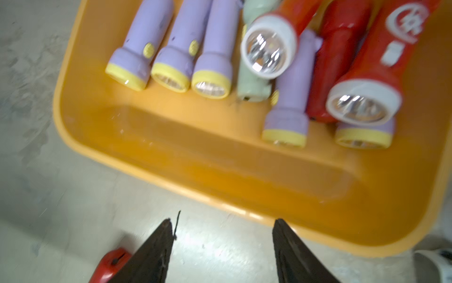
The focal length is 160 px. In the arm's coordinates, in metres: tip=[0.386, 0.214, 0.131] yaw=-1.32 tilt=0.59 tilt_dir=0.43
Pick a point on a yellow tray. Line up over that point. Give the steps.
Yellow tray: at (357, 201)
Spot straight below the gripper: (230, 209)
Gap right in the image ≈ 0.136 m
Gap up in the image ≈ -0.002 m
Image right, in the arm's axes = (cos(yaw), sin(yaw)) = (cos(-1.32), sin(-1.32)) = (0.248, -0.969)
Image up, in the arm's axes = (-sin(yaw), cos(yaw)) = (0.969, 0.248)
Move = gap right × image right + gap up × image up = 0.136 × (0.248, -0.969) + (-0.002) × (0.969, 0.248) = (0.032, -0.132) m
Goal = tip + move = (0.386, 0.214) + (0.032, -0.132) = (0.418, 0.082) m
Distance to move = √(0.032² + (-0.132)²) = 0.136 m
Lined up before the move (within 0.02 m)? 0.136 ≥ 0.02, so no
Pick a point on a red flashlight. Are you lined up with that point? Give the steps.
Red flashlight: at (347, 14)
Spot straight below the gripper: (230, 209)
Gap right in the image ≈ 0.122 m
Gap up in the image ≈ 0.181 m
Image right, in the arm's axes = (cos(yaw), sin(yaw)) = (cos(-1.32), sin(-1.32)) = (0.248, -0.969)
Image up, in the arm's axes = (-sin(yaw), cos(yaw)) = (0.969, 0.248)
Move = gap right × image right + gap up × image up = 0.122 × (0.248, -0.969) + 0.181 × (0.969, 0.248) = (0.206, -0.073) m
Goal = tip + move = (0.386, 0.214) + (0.206, -0.073) = (0.592, 0.141) m
Distance to move = √(0.206² + (-0.073)²) = 0.219 m
Lined up (within 0.02 m)? 0.219 ≥ 0.02, so no
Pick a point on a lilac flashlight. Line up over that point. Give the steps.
Lilac flashlight: at (127, 67)
Spot straight below the gripper: (230, 209)
Gap right in the image ≈ -0.125 m
Gap up in the image ≈ 0.141 m
Image right, in the arm's axes = (cos(yaw), sin(yaw)) = (cos(-1.32), sin(-1.32)) = (0.248, -0.969)
Image up, in the arm's axes = (-sin(yaw), cos(yaw)) = (0.969, 0.248)
Move = gap right × image right + gap up × image up = -0.125 × (0.248, -0.969) + 0.141 × (0.969, 0.248) = (0.106, 0.156) m
Goal = tip + move = (0.386, 0.214) + (0.106, 0.156) = (0.492, 0.370) m
Distance to move = √(0.106² + 0.156²) = 0.189 m
Lined up before the move (within 0.02 m)? 0.189 ≥ 0.02, so no
